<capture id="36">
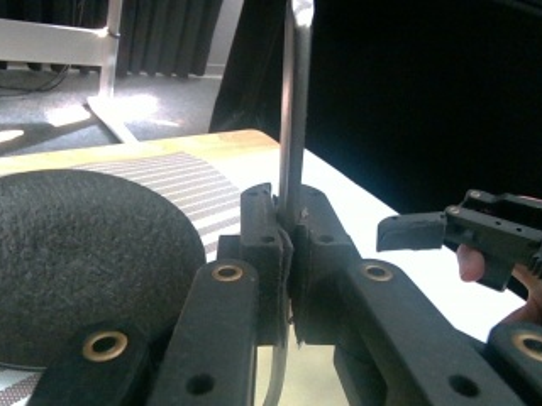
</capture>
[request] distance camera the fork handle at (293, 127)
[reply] It's 0.08 m away.
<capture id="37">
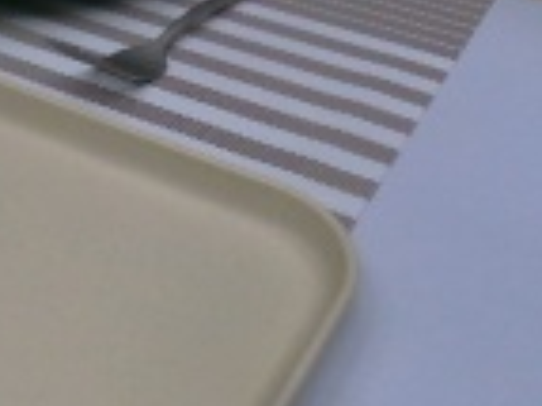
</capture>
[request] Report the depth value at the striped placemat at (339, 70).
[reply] The depth is 0.33 m.
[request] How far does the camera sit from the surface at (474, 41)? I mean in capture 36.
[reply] Looks like 1.01 m.
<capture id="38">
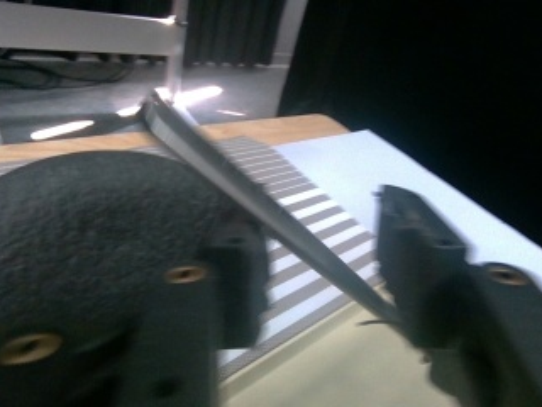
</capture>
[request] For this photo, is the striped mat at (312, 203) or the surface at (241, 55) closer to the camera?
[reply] The striped mat at (312, 203), I think.
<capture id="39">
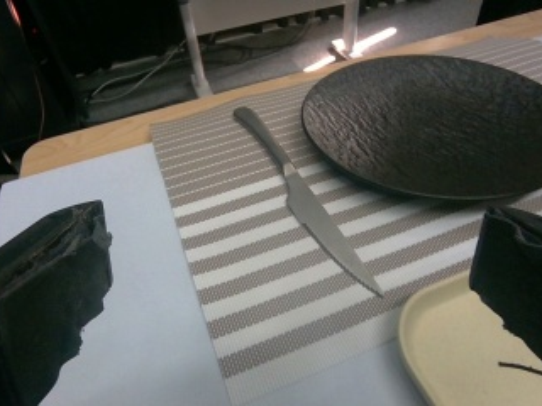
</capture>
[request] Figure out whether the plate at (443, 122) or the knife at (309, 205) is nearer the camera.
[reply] The knife, by the look of it.
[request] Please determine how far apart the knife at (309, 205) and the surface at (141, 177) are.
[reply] Estimated: 0.15 m.
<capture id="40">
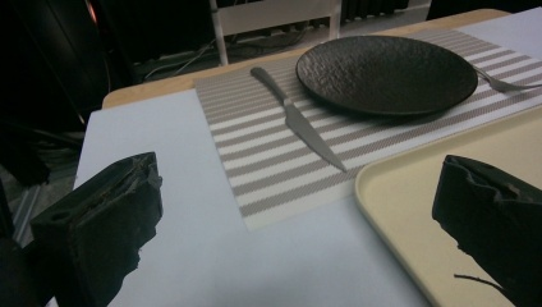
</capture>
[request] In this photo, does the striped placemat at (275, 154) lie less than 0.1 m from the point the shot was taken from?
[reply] Nope.
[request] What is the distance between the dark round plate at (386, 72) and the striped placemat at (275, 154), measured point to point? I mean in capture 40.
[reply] roughly 0.20 m
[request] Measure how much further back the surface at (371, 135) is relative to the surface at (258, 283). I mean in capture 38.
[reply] It's 0.52 m deeper.
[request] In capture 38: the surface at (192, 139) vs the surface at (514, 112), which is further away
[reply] The surface at (514, 112) is farther.
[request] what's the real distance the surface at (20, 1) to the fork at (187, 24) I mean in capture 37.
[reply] roughly 0.07 m
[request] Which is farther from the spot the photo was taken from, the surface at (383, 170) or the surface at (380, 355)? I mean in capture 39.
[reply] The surface at (383, 170) sits farther back.
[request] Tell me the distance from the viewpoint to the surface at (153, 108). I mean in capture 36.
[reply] Estimated at 2.02 m.
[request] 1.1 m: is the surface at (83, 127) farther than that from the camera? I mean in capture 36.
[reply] Yep.
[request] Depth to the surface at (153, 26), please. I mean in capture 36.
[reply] I'd estimate 2.19 m.
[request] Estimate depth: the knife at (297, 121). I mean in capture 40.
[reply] About 0.30 m.
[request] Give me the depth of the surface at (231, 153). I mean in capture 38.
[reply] Estimated at 0.44 m.
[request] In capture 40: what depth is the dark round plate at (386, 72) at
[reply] The depth is 0.36 m.
